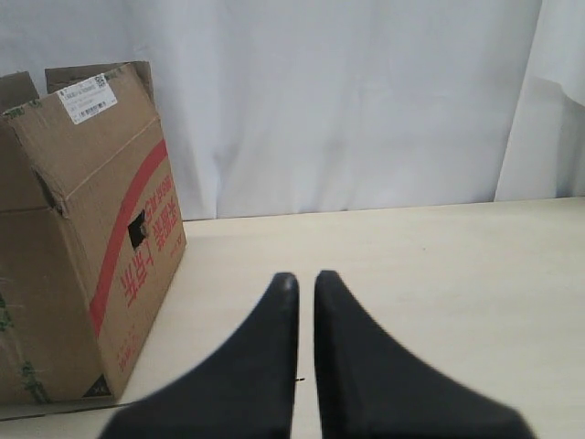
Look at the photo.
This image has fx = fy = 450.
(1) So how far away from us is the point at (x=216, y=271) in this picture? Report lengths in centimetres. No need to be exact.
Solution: 56
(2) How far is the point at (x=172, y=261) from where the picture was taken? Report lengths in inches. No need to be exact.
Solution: 21
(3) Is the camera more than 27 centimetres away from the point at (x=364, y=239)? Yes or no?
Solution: yes
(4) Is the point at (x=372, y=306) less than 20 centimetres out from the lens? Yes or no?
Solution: no
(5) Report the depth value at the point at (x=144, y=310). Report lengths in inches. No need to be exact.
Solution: 17
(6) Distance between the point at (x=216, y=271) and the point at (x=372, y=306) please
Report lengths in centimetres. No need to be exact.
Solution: 20
